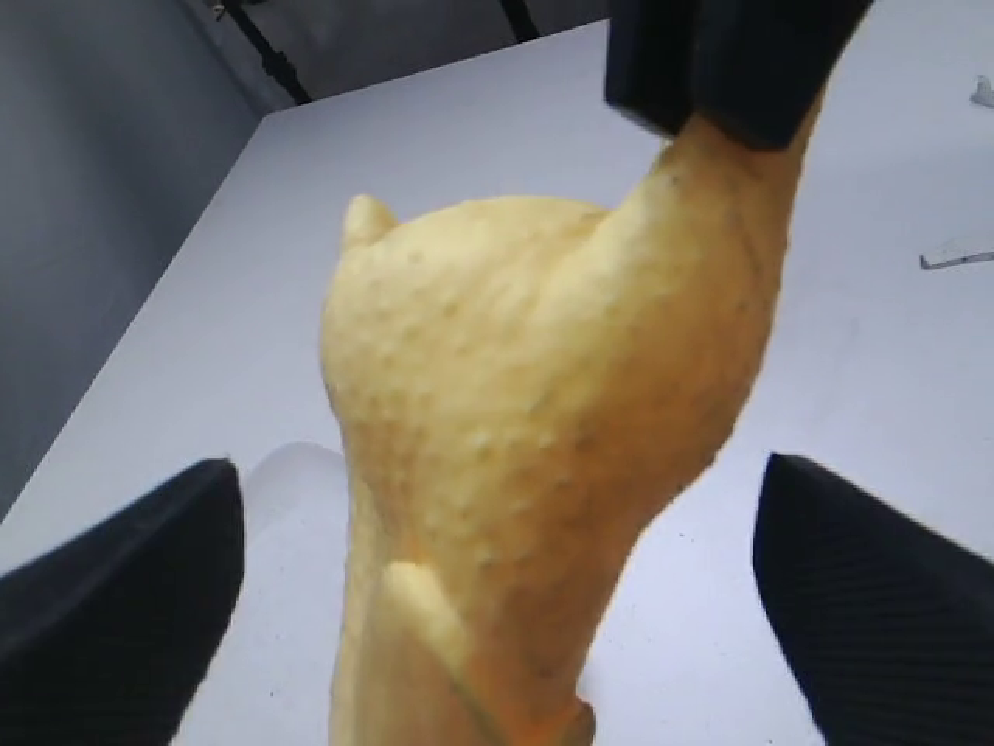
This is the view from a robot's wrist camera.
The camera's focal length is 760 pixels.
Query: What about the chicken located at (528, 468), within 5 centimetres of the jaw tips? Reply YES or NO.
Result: YES
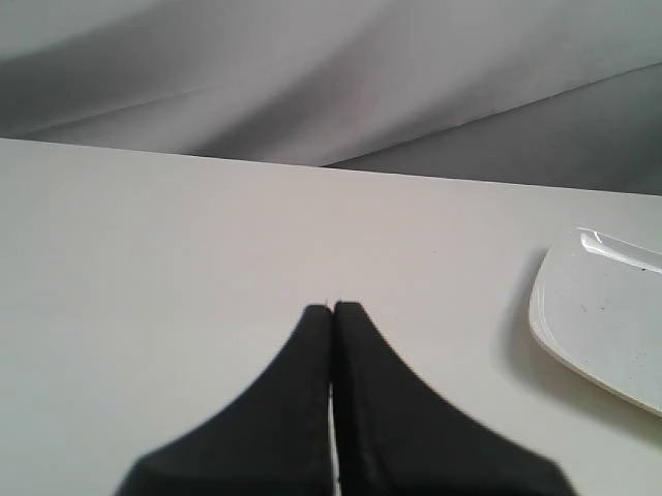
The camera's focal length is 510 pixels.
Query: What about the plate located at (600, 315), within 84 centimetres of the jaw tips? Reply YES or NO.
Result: YES
